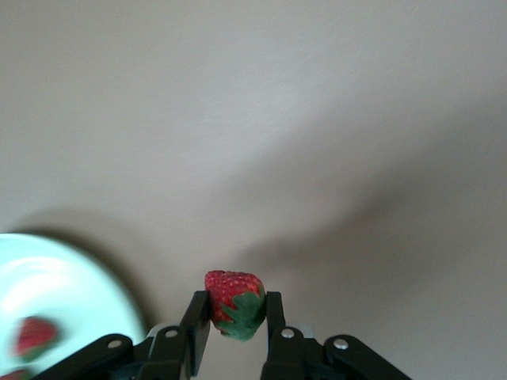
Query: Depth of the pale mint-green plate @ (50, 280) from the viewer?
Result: 10 in
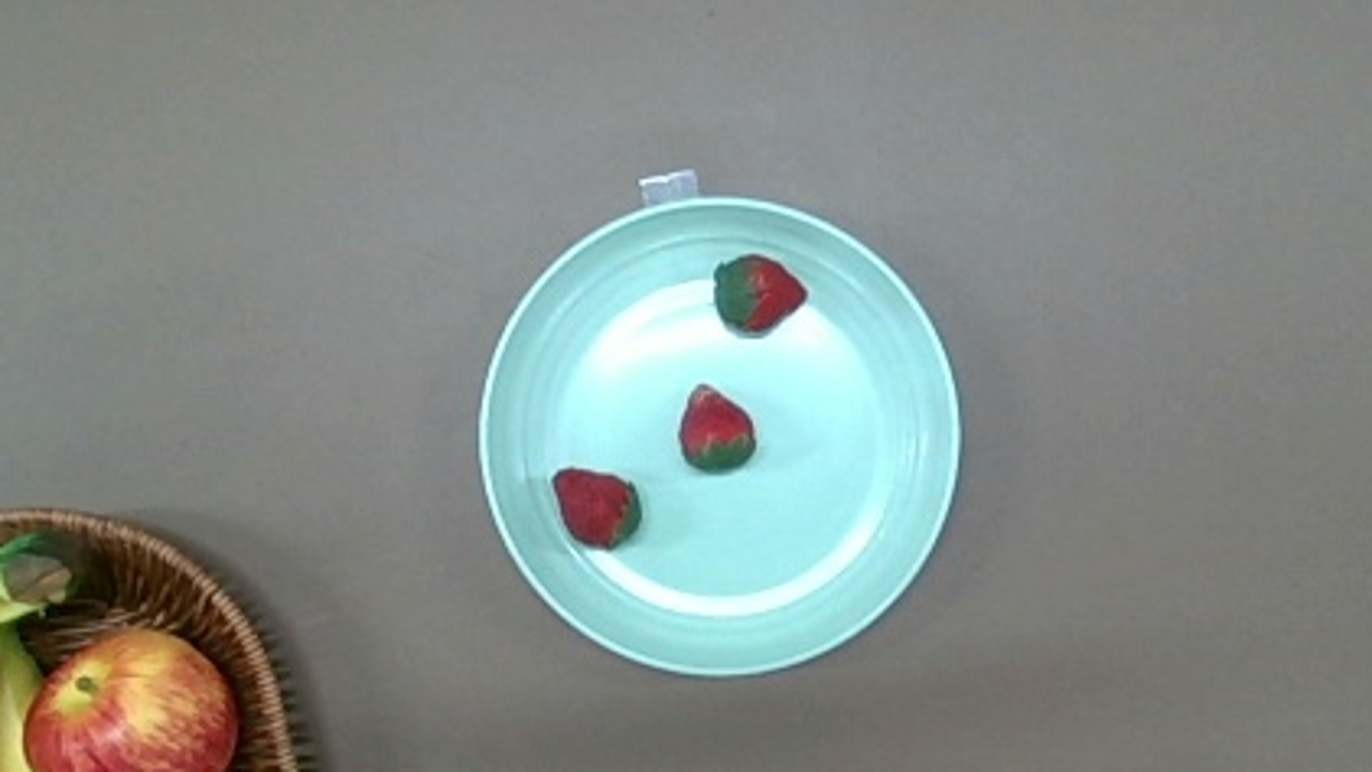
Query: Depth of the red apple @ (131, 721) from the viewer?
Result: 19 in
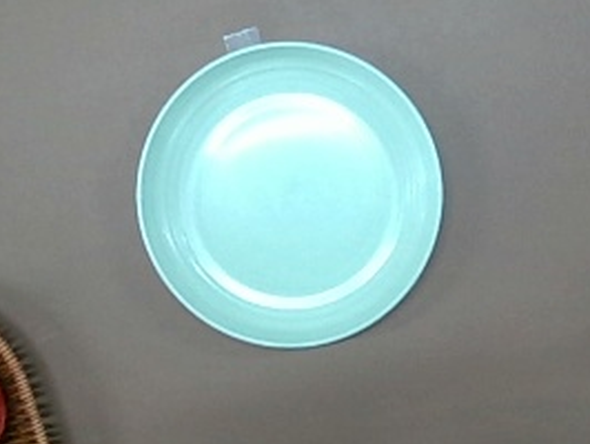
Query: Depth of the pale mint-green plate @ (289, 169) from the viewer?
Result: 23 in
